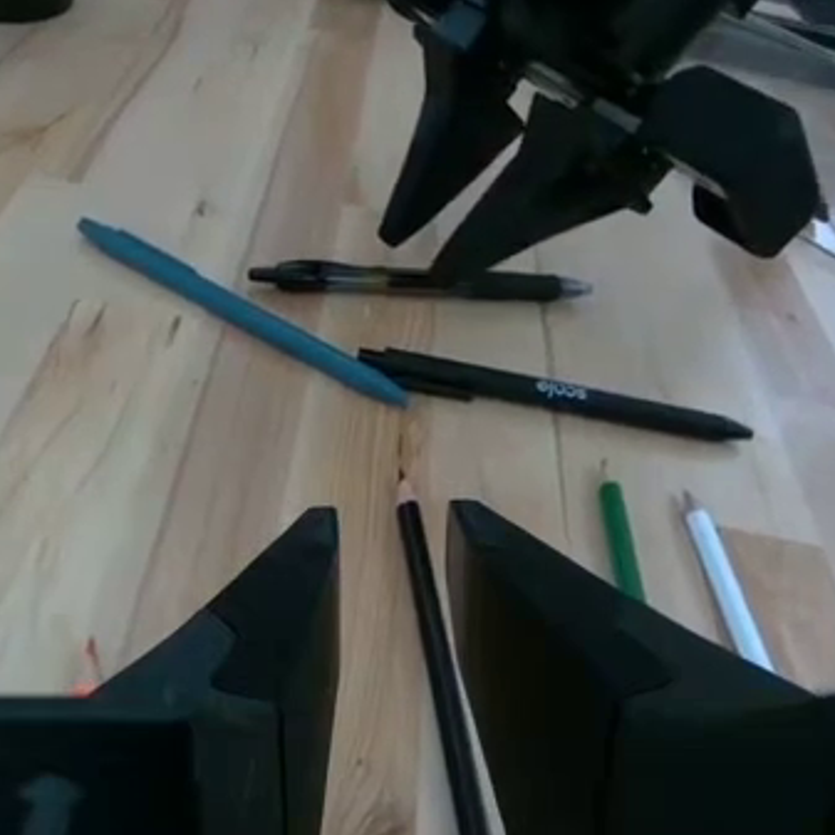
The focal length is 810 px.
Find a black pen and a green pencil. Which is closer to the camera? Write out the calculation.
Black pen: at (424, 375), depth: about 28.3 cm
Green pencil: at (613, 504), depth: about 25.5 cm
Depths: 25.5 < 28.3
Closer: green pencil
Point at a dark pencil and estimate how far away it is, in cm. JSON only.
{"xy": [410, 516], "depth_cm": 23.9}
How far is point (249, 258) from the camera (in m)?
0.322
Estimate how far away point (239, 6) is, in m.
0.510
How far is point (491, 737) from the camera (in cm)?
8.6
